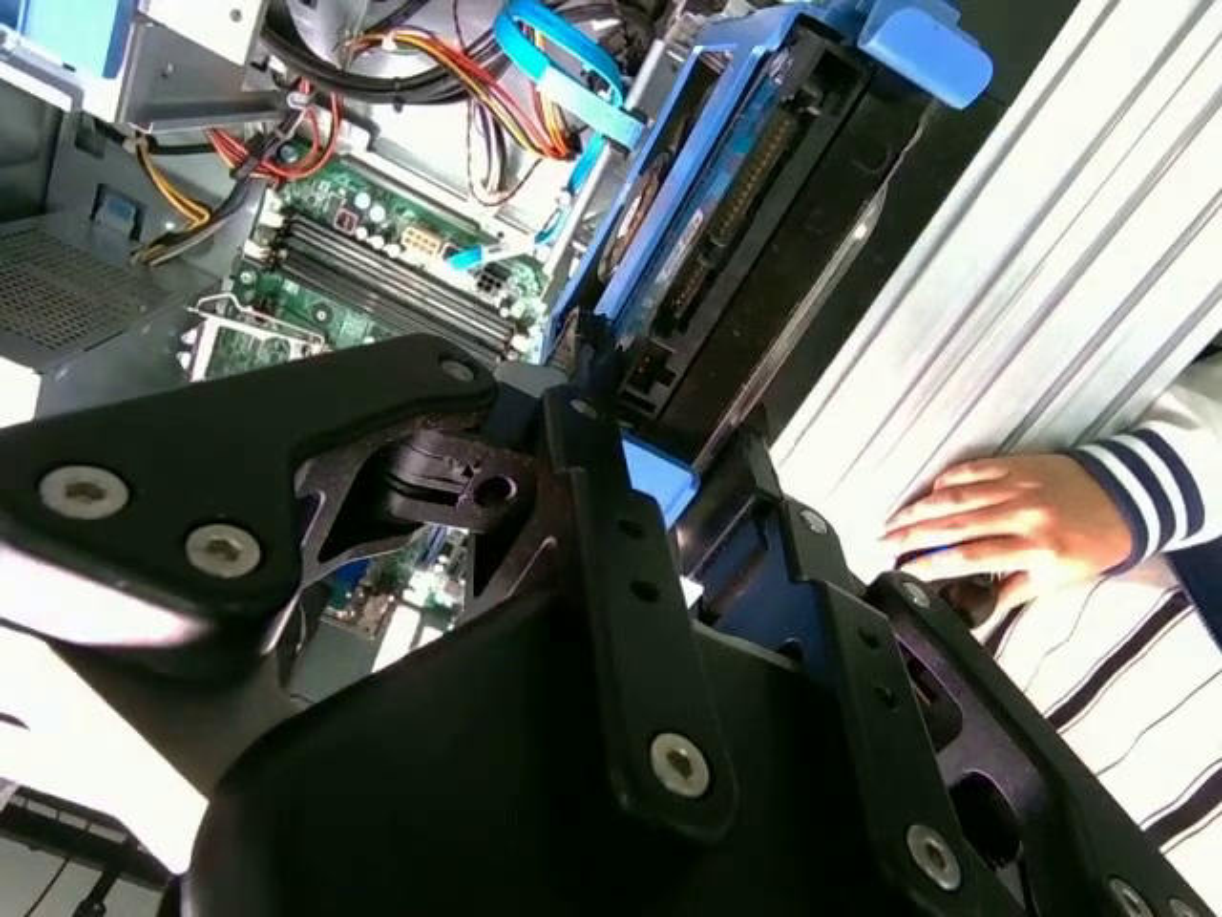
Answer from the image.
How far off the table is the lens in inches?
16.6
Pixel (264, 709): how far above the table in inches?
14.7
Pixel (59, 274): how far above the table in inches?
2.8
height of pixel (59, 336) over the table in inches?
4.7
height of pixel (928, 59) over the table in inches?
11.6
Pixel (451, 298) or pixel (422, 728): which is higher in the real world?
pixel (422, 728)
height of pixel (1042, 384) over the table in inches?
0.0
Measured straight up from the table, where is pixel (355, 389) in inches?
13.2
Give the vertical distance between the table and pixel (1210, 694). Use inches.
2.1
